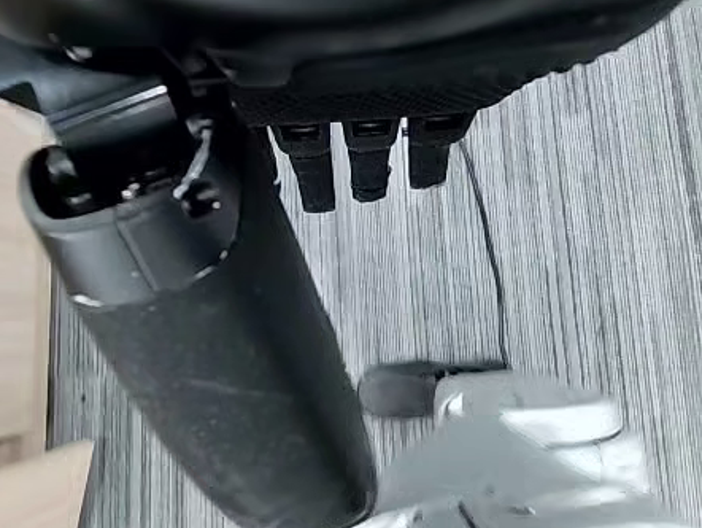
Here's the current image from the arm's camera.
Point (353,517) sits 14 cm from the camera.
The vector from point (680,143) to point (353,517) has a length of 62 cm.
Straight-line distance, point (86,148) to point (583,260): 60 cm.
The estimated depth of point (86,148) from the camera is 6 cm.
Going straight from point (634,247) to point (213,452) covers 59 cm.
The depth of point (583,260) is 58 cm.
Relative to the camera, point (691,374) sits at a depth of 56 cm.
